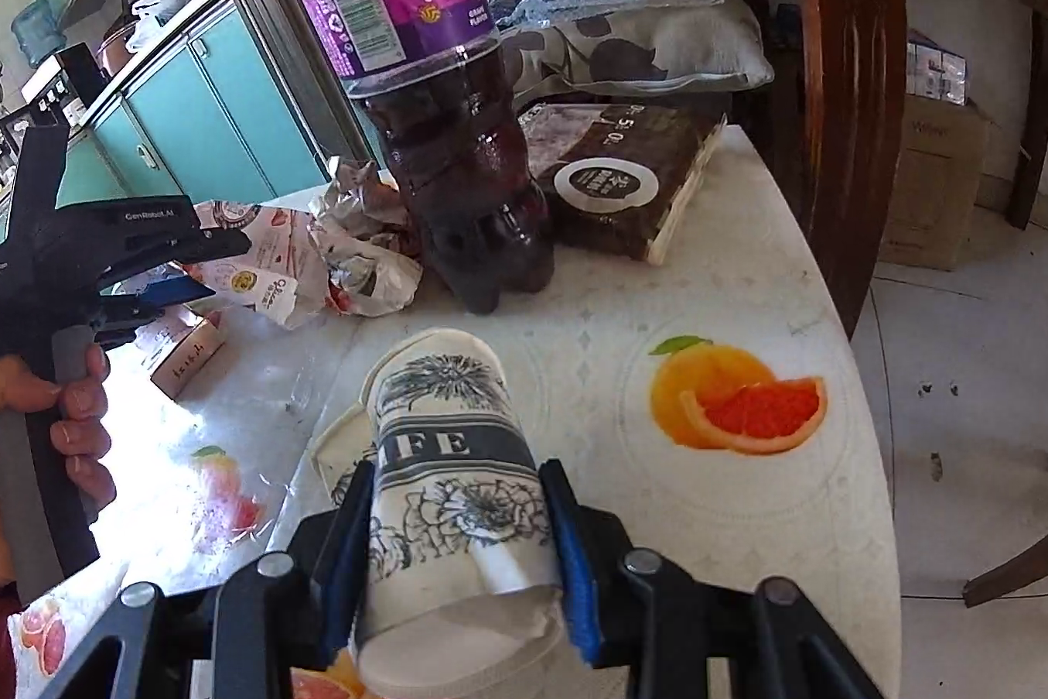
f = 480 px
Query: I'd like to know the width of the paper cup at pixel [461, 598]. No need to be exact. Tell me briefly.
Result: Roughly 36 millimeters.
